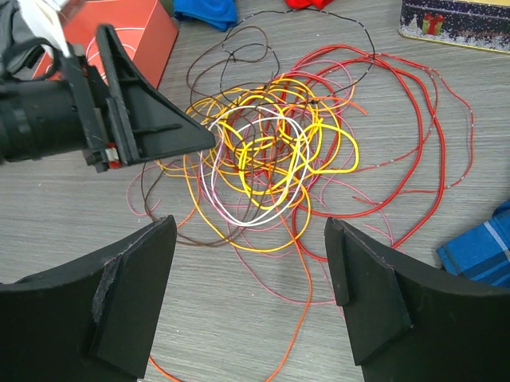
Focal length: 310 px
<question>Please estimate how far the coral plastic box at (146,29) lies ahead of the gripper tips along its pointing axis.</question>
<answer>35.1 cm</answer>
<question>How far to the side of the end effector does the coral plastic box at (146,29) lie?</question>
<answer>left 14.7 cm</answer>
